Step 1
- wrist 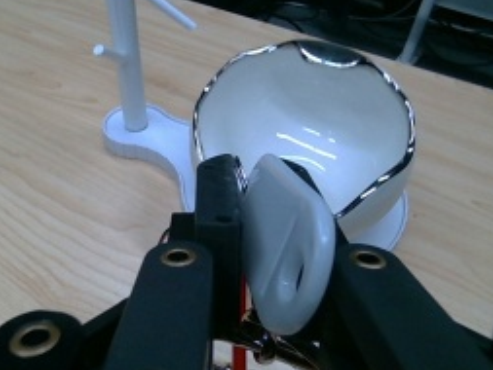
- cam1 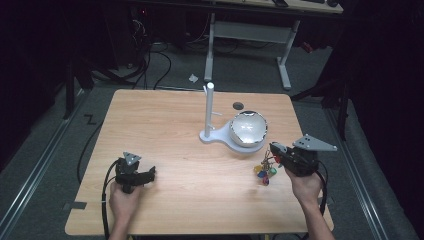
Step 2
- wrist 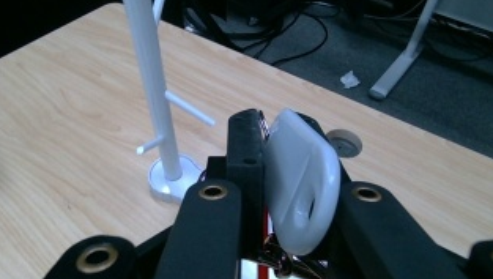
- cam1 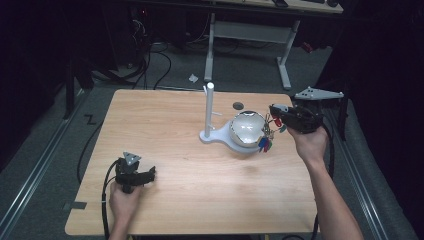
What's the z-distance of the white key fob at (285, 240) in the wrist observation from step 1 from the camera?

3.2 inches

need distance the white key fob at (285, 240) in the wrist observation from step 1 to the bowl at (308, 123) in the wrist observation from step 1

8.4 inches

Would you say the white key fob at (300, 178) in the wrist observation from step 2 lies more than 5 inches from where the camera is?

no

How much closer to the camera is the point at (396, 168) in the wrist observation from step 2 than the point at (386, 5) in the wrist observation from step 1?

59.3 inches

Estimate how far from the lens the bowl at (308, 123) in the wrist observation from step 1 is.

11.3 inches

